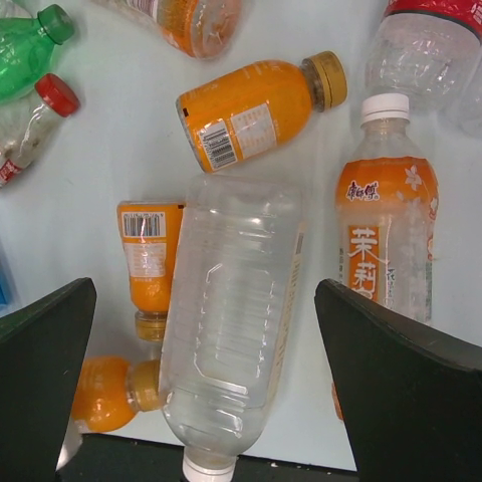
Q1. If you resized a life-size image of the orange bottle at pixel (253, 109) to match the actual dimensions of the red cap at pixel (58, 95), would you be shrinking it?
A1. Yes.

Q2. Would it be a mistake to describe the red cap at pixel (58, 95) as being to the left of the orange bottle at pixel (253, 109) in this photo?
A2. No.

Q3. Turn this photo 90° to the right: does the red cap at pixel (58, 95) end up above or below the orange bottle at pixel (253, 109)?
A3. Above.

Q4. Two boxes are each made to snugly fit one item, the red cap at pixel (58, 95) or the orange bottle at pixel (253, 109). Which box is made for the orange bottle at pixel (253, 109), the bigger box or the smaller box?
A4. The bigger box.

